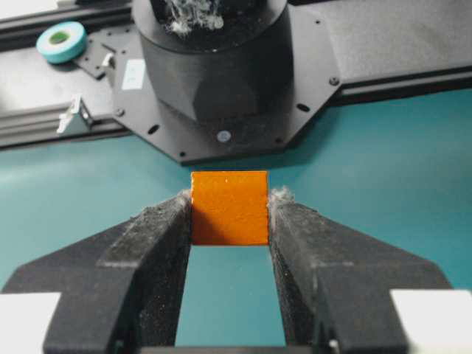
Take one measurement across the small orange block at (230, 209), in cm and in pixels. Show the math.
Physical span ≈ 2.4 cm
Endpoints: (230, 172), (230, 244)
Span in pixels = 244 - 172 = 72 px
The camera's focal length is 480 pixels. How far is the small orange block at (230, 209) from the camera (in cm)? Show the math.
Distance = focal length · physical span / span in pixels = 480 · 2.4 / 72 = 16.0 cm
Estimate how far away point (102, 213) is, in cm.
35.0
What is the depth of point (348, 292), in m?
0.08
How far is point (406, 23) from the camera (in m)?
0.41
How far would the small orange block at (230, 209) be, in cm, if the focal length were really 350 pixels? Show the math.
Distance = focal length · physical span / span in pixels = 350 · 2.4 / 72 = 11.7 cm
